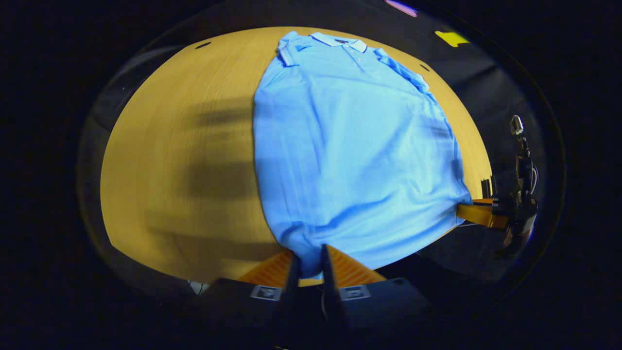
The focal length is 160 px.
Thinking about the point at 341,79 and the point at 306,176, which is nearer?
the point at 306,176

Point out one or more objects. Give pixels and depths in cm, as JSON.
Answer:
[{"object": "tabletop", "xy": [184, 160], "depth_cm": 12.7}]

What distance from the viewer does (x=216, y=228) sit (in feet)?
0.399

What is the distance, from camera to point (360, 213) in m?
0.145

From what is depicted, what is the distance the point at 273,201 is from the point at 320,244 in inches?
2.42

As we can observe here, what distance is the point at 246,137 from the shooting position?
0.147 metres

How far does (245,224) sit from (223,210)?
0.086 feet

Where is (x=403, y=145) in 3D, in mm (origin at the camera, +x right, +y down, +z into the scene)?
(119, -51, 184)

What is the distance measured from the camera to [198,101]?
0.144 meters

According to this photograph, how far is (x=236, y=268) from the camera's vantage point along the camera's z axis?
11.6 centimetres

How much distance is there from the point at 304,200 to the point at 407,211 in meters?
0.128

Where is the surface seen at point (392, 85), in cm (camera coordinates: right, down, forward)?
(15.0, -20.2, 22.2)

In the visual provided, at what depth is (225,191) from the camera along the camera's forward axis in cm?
13.1

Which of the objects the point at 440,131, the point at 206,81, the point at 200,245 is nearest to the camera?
the point at 200,245

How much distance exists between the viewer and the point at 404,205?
164 mm

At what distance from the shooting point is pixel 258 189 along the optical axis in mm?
139

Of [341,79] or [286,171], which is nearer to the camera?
[286,171]

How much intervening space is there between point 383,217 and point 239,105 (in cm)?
22.0
